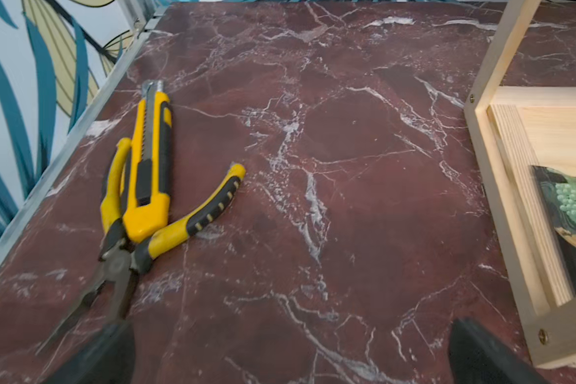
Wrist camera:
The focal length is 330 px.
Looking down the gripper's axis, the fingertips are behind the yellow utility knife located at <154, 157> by 16.9 cm.
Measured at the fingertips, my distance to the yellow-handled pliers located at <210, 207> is 15.3 cm.
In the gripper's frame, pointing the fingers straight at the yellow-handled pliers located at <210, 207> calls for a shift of 5.7 cm to the left and 5.6 cm down.
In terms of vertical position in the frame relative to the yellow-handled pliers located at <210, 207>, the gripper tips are further down.
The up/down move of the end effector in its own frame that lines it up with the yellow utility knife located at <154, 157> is 3.9 cm down.
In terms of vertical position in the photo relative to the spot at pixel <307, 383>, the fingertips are further up.
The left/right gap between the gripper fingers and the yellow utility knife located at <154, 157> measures 10.9 cm to the left.
